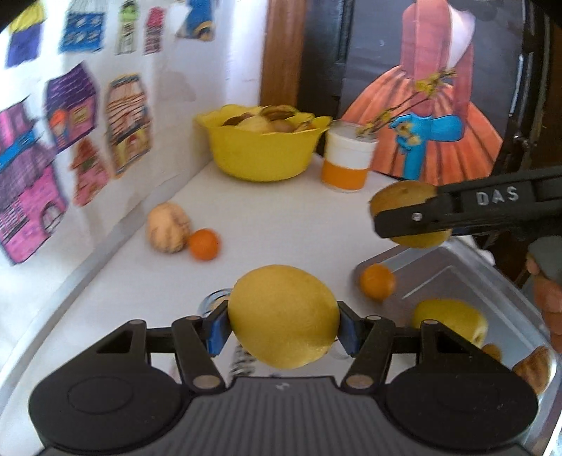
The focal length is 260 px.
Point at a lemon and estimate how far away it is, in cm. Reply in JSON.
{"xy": [283, 315], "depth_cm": 11.5}
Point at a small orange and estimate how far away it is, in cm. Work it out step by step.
Pixel: (203, 241)
Edge pixels: (188, 244), (220, 244)
Span in pixels = 220 - 188 = 32 px
Physical span ≈ 3.2 cm
Depth = focal length * physical span / span in pixels = 260 * 3.2 / 32 = 26.0 cm
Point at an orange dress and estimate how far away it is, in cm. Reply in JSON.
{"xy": [467, 159], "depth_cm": 67.6}
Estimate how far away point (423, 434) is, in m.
0.037
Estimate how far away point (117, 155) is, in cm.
21.2
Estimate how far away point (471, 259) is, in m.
0.284
